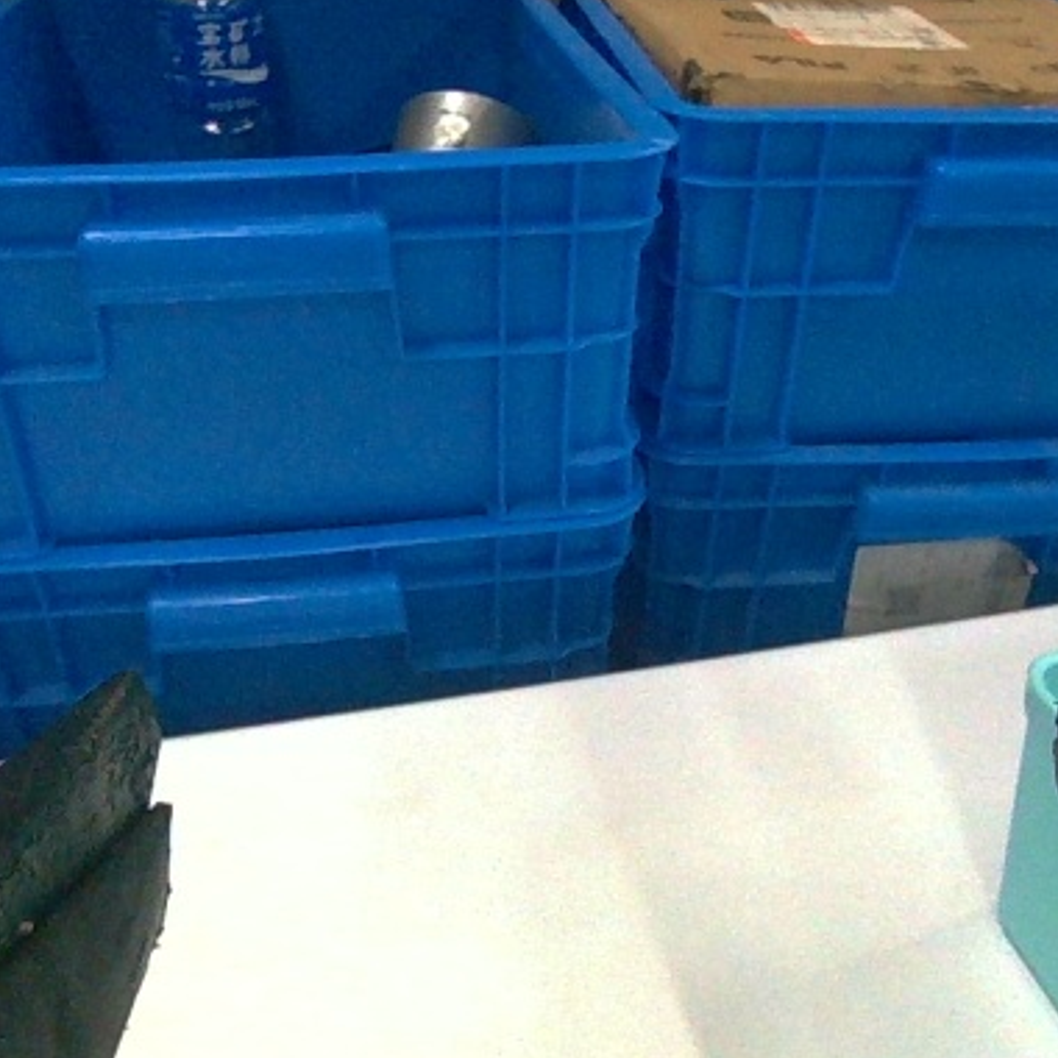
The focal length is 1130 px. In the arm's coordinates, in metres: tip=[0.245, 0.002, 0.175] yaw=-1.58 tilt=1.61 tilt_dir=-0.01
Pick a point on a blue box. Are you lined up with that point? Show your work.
Blue box: pixel (107, 335)
Spot straight below the gripper: below the picture
Gap right in the picture ≈ -0.155 m
Gap up in the picture ≈ 0.292 m
Picture right, in the arm's axes = (cos(yaw), sin(yaw)) = (cos(-1.58), sin(-1.58)) = (-0.009, -1.000)
Picture up, in the arm's axes = (-sin(yaw), cos(yaw)) = (1.000, -0.009)
Move = gap right × picture right + gap up × picture up = -0.155 × (-0.009, -1.000) + 0.292 × (1.000, -0.009) = (0.293, 0.152) m
New position = tip + move = (0.245, 0.002) + (0.293, 0.152) = (0.538, 0.154) m
Length of the move = √(0.293² + 0.152²) = 0.330 m
Lined up (within 0.02 m)? 0.330 ≥ 0.02, so no
